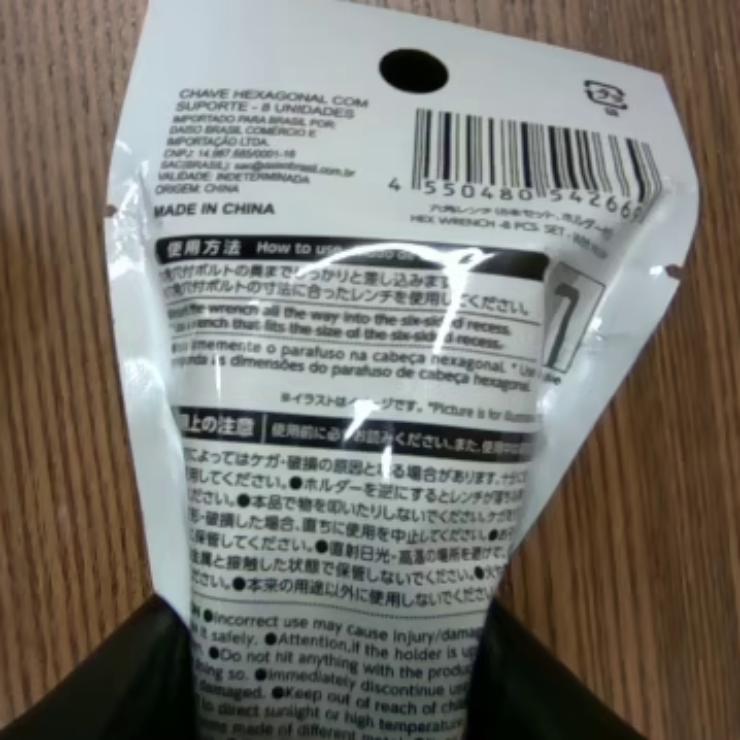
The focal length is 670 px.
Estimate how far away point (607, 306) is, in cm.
8.4
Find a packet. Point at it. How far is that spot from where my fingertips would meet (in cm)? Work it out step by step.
Where the fingertips would meet: at (321, 615), depth ≈ 9.5 cm
Packet: at (400, 223), depth ≈ 7.9 cm
Ahead = object depth − fingertip depth = 7.9 − 9.5 = -1.6 cm
Right of the fingertips ≈ 0.9 cm
Down from the fingertips ≈ -5.2 cm
Total distance = √(ahead² + right² + down²) = √((-1.6)² + 0.9² + (-5.2)²) = 5.5 cm
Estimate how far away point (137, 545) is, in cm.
9.8
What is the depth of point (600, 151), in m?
0.086
